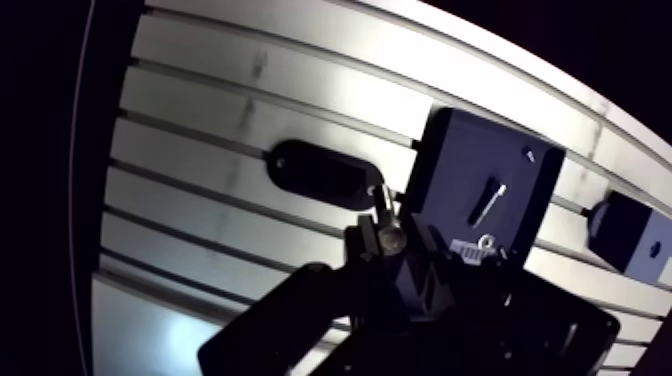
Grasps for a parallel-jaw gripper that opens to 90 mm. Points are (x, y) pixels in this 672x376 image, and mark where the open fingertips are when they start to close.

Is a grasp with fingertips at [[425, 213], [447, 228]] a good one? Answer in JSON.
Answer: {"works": false, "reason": "misses"}

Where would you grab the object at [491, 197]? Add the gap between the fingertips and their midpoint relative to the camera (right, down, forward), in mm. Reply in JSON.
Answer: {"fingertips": [[473, 196], [494, 210]], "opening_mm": 28, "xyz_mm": [152, 11, 335]}

